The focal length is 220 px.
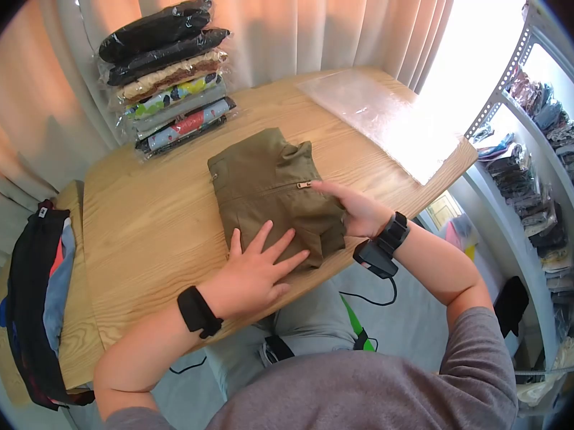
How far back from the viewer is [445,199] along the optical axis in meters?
1.159

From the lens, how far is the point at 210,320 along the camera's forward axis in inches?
8.66

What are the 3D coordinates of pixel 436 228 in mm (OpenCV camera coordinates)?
(874, 73, 1077)

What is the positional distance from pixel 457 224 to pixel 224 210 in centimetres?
134.3

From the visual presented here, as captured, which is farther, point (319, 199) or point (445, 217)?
point (445, 217)

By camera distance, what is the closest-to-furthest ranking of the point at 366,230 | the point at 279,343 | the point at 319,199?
the point at 366,230 → the point at 319,199 → the point at 279,343

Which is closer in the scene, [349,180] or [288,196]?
[288,196]

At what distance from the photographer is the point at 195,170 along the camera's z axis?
44.2 centimetres

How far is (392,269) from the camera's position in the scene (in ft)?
0.957

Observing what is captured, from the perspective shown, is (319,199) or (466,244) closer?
(319,199)

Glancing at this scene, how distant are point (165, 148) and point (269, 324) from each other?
1.742 ft

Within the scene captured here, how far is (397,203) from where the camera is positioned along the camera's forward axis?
418 mm

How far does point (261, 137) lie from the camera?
0.402 meters

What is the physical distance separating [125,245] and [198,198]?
18.6 cm

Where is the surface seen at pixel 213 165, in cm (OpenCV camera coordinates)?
(-14.2, -9.7, 40.3)

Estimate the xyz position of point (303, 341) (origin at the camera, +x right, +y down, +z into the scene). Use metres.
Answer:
(0.036, 0.266, 0.409)

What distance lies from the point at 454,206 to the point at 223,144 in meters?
1.421

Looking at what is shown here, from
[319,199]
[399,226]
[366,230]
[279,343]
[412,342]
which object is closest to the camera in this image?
[399,226]

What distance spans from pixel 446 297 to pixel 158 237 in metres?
0.511

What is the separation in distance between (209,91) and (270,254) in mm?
384

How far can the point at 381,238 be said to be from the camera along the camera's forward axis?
301mm

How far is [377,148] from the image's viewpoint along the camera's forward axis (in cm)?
50.1

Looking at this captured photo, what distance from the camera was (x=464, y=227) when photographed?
3.382 feet
